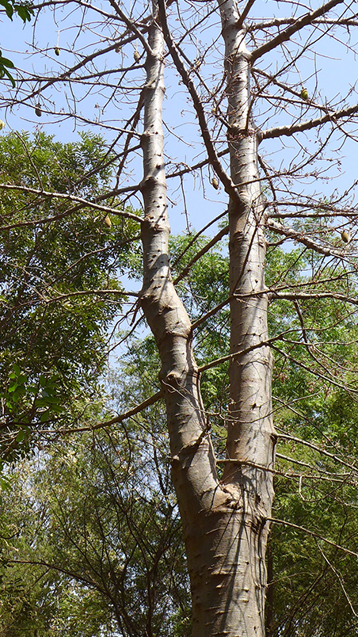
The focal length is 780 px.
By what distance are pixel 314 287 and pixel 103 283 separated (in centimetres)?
448

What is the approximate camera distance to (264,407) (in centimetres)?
349

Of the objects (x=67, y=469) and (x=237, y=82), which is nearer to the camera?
(x=237, y=82)

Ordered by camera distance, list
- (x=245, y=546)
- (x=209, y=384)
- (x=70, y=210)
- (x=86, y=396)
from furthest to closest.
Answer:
(x=209, y=384)
(x=86, y=396)
(x=70, y=210)
(x=245, y=546)

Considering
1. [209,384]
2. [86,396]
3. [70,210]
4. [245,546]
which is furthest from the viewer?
[209,384]

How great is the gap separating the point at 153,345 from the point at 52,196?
693 cm

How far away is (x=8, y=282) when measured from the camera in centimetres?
823

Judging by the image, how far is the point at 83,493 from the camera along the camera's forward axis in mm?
9065

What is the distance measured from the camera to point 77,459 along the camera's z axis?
8.31m

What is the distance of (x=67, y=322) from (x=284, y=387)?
4.27m

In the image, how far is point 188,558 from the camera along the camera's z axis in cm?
317

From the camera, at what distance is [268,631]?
818 centimetres

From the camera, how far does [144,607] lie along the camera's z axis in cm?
890

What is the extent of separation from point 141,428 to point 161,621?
223cm

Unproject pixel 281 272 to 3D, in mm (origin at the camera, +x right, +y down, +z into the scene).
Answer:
(562, -256, 4271)

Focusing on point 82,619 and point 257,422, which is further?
point 82,619

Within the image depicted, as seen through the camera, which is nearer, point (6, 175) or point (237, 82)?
point (237, 82)

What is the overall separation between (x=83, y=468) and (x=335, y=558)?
287 cm

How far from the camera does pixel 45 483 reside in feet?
33.8

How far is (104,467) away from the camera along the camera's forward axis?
8.73 meters

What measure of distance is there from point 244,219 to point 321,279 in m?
0.49

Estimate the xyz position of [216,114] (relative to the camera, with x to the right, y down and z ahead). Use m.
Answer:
(0.16, -0.87, 3.29)

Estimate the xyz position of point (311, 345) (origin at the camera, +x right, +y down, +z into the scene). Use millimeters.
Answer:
(658, 129, 3883)
